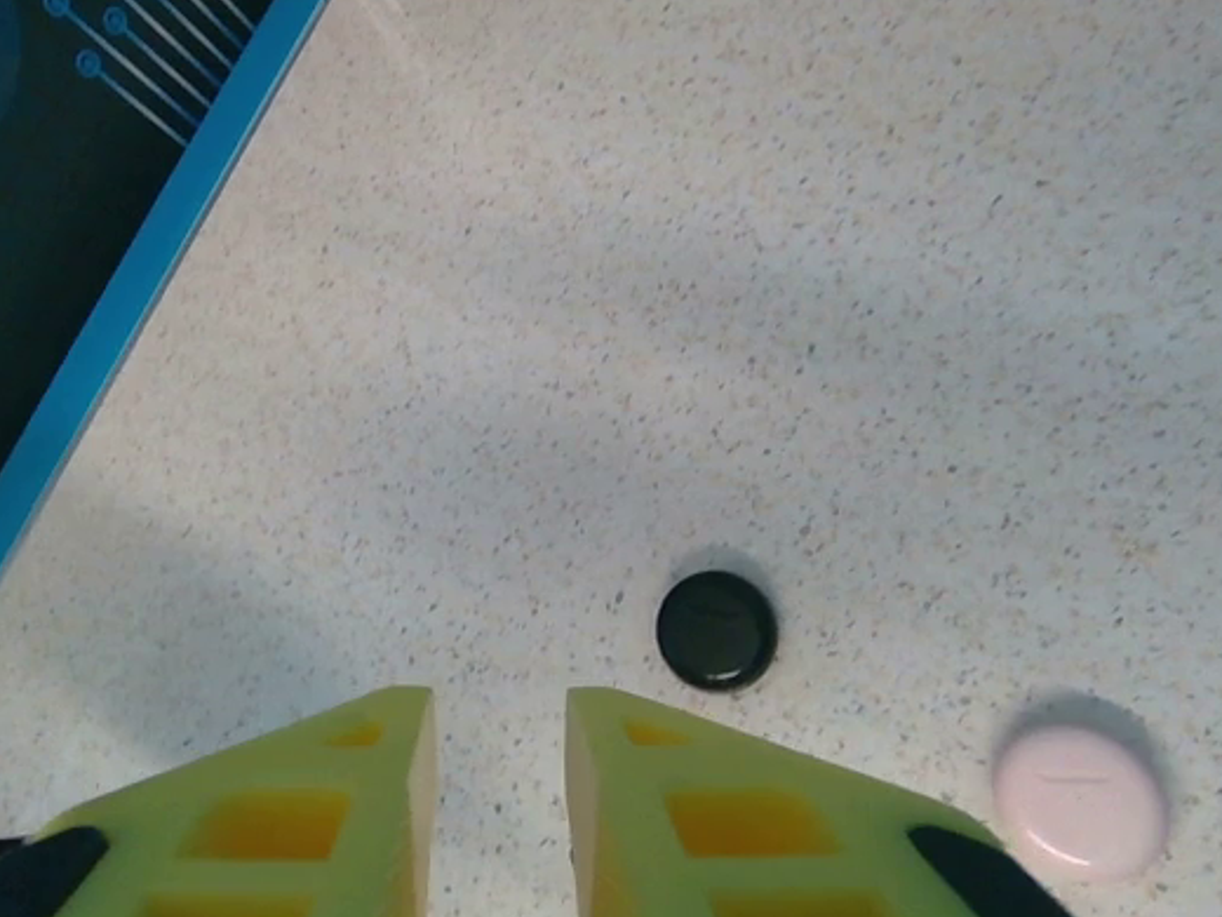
To reach the shut black round case @ (x=717, y=631) in this image, which way should the pink case @ (x=1079, y=795) go vertically? Answer: up
To bring the shut black round case @ (x=717, y=631) to the pink case @ (x=1079, y=795), should the robot move it toward the left or the right side of the image? Answer: right
is the shut black round case @ (x=717, y=631) less than 2 cm across
Reply YES or NO. Answer: NO
